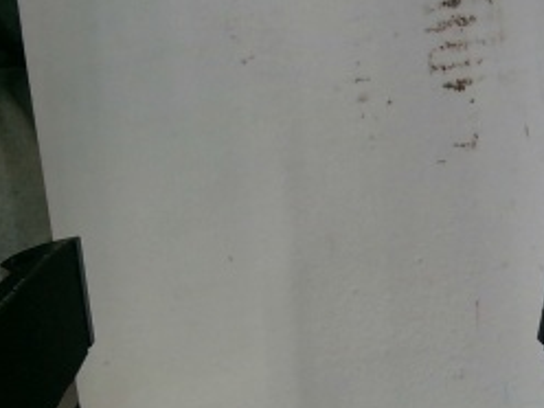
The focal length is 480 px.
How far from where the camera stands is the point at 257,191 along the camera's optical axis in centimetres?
27.4

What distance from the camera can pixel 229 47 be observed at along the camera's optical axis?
27.1 cm

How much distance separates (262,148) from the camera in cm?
27.3

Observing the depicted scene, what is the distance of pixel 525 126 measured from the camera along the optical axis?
0.904 ft

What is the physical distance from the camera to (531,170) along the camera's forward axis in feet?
0.907

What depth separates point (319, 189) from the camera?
274 mm

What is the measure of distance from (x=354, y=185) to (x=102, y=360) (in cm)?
17.9

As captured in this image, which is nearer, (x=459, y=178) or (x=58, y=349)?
(x=58, y=349)

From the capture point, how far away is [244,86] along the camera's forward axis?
0.272m

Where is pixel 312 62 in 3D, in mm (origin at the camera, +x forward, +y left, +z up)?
(272, -23, 79)

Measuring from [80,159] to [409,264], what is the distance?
0.652 feet

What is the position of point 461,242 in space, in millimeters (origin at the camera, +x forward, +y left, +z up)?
(277, -110, -22)

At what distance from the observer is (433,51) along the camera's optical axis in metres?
0.273

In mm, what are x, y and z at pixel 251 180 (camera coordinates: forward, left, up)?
(273, 12, 13)

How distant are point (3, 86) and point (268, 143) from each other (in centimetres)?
22.3

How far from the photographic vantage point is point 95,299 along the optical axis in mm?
273

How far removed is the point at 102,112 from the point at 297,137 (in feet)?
0.367

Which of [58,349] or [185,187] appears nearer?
[58,349]

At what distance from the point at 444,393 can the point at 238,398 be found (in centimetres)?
12.2

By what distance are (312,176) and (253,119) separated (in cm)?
4.7
